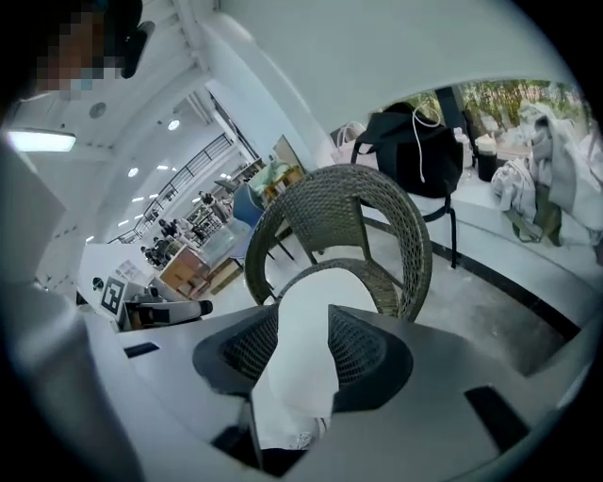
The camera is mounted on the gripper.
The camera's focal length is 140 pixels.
- the spot at (314, 303) depth from viewpoint (cm): 40.8
- depth to the spot at (320, 124) (cm): 93.1
- the spot at (279, 250) distance from the spot at (283, 161) (cm): 91.8
- real distance the spot at (198, 280) to the spot at (373, 177) (cm): 264.8
